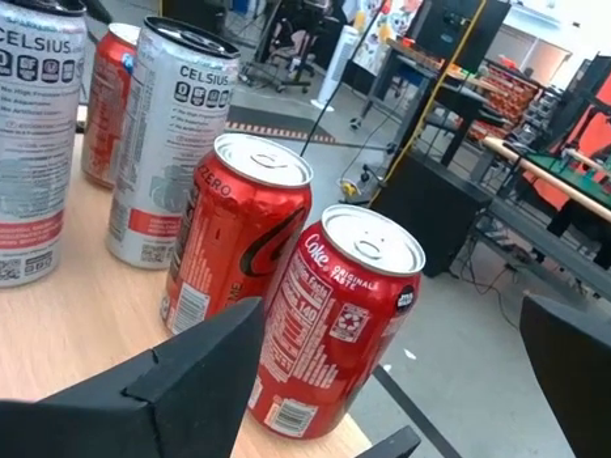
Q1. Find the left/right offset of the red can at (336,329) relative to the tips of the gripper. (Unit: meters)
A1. 0.019m to the left

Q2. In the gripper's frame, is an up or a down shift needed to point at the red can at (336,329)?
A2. down

